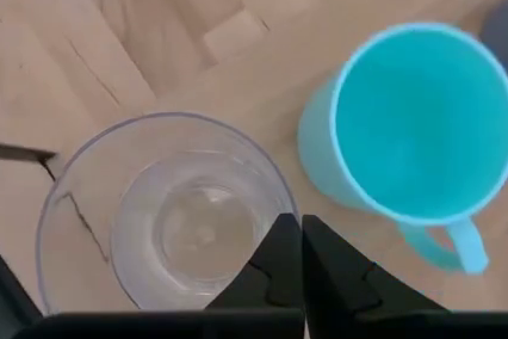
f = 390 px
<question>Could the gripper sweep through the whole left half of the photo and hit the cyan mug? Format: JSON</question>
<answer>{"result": "no"}</answer>
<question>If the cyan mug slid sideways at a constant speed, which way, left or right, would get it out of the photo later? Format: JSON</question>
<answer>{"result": "left"}</answer>
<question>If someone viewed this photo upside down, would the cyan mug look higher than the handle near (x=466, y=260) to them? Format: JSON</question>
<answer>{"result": "no"}</answer>
